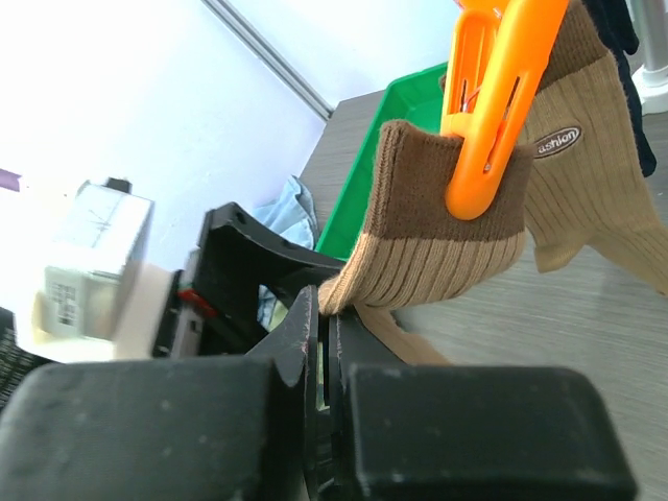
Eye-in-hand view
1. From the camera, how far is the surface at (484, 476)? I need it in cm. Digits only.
2.9
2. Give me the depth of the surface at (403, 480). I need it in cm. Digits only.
2.9
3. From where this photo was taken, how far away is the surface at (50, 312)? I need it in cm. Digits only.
14.2
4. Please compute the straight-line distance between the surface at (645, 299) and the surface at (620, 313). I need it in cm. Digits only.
2.4
